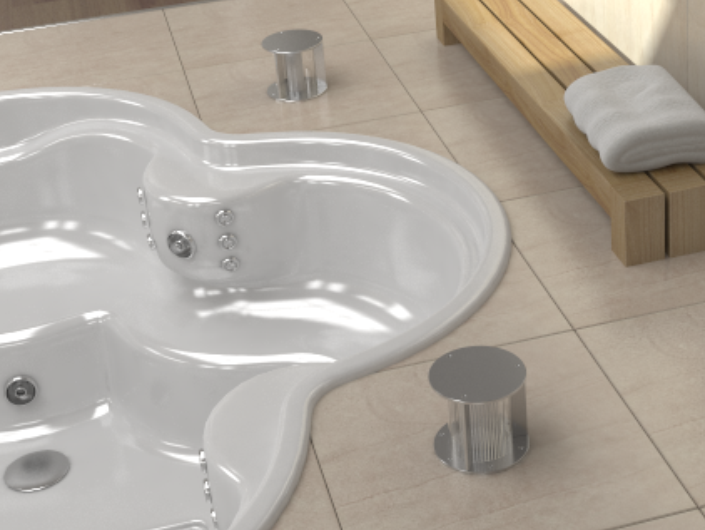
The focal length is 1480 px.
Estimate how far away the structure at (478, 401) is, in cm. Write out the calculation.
Endpoints: (478, 345), (478, 472)
Actual size ≈ 19.6 cm
Size in the image = 472 - 345 = 127 px
Depth = focal length × actual size / size in the image = 1480 × 19.6 / 127 = 228.4 cm
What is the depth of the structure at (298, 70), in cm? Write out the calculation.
Endpoints: (294, 29), (294, 101)
Actual size ≈ 17.7 cm
Size in the image = 101 - 29 = 72 px
Depth = focal length × actual size / size in the image = 1480 × 17.7 / 72 = 363.8 cm
